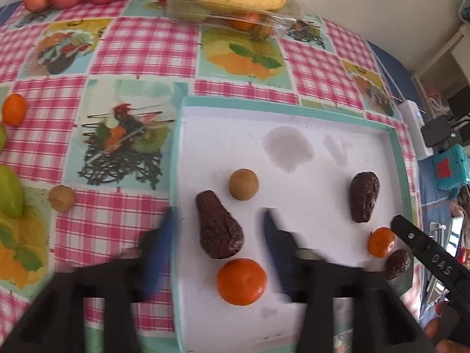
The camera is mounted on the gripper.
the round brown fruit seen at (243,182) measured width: 1.0 inches
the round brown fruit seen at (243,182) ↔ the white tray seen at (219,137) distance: 2.1 inches
